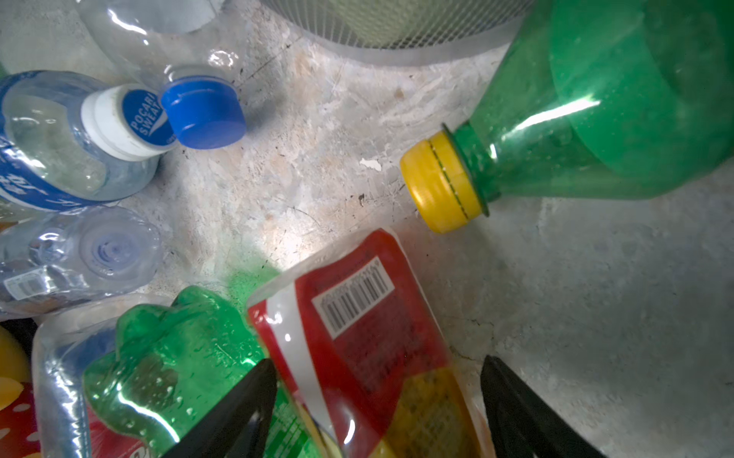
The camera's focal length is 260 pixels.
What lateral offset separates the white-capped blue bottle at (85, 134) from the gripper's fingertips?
Roughly 13.2cm to the left.

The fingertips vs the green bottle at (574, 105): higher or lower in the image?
The fingertips are lower in the image.

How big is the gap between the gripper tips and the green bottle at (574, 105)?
About 9.8cm from the green bottle at (574, 105).

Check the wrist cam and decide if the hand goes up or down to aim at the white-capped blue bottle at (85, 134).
Go up to aim at the white-capped blue bottle at (85, 134).

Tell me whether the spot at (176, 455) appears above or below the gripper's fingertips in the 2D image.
In the 2D image, the spot at (176, 455) is below the gripper's fingertips.

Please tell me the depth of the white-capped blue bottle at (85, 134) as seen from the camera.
Depth: 11.8cm.

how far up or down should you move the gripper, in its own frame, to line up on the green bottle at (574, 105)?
For the arm to point straight at the green bottle at (574, 105), its up/down shift in the gripper's frame is 8.3cm up.

